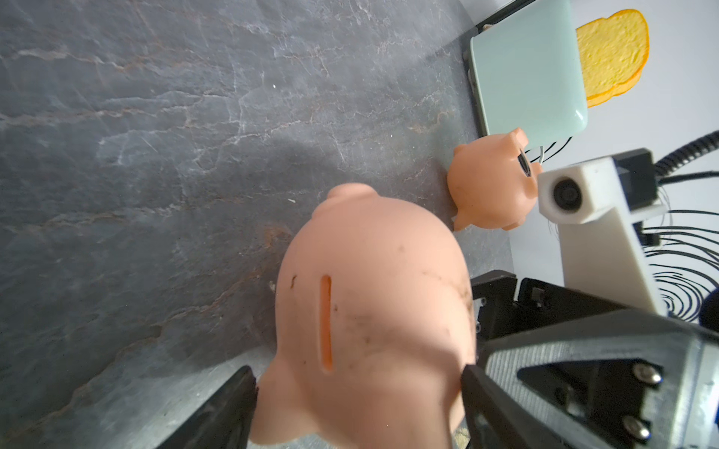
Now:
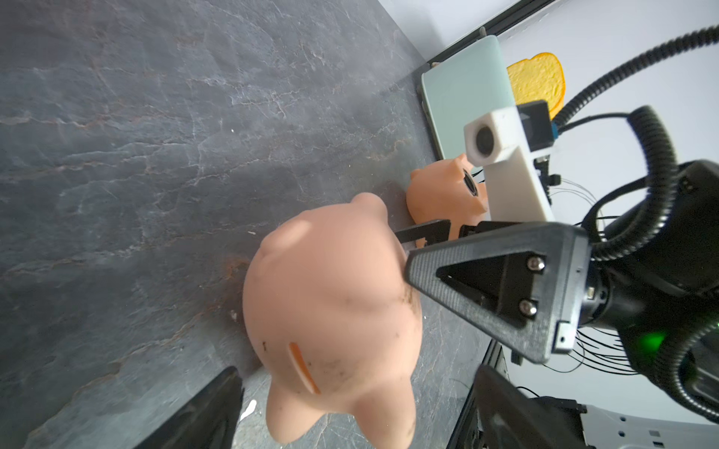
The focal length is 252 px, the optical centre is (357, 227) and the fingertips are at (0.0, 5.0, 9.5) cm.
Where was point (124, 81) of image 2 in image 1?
[163, 20]
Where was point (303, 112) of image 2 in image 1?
[346, 72]
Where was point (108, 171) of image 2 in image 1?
[148, 121]
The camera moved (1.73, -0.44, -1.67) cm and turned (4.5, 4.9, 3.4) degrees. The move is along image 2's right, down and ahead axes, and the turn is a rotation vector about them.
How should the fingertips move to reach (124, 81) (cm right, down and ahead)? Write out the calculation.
Match in image 1: (163, 20)
Lens distortion: small
With the camera's turn undone = (163, 20) rotated by (-4.5, -4.9, -3.4) degrees = (127, 50)
Shift in y = 50 - 81 = -31 px
Pixels from centre = 50 - 227 = -177 px
Depth = (focal length * move down - pixels from centre * move ahead) / shift = (252 * (-0.44) - (-177) * (-1.67)) / (-31) = (-110.88 - 295.59) / (-31) = -406.47 / (-31) = 13.1 cm
Right of the camera ≈ -12.1 cm
Down from the camera ≈ -7.1 cm
From the fingertips = (right, down, depth) - fingertips = (-12.1, -7.1, 13.1) - (0.0, 5.0, 9.5) = (-12.1, -12.1, 3.6) cm
Between the fingers? no
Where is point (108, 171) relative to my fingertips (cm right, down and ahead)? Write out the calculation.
Match in image 1: (148, 121)
Lens distortion: small, but non-square pixels can throw off triangulation
Depth by eye ≈ 12.5 cm
Right of the camera ≈ -12.4 cm
Down from the camera ≈ -2.6 cm
From the fingertips = (right, down, depth) - fingertips = (-12.4, -2.6, 12.5) - (0.0, 5.0, 9.5) = (-12.4, -7.6, 3.0) cm
Between the fingers? no
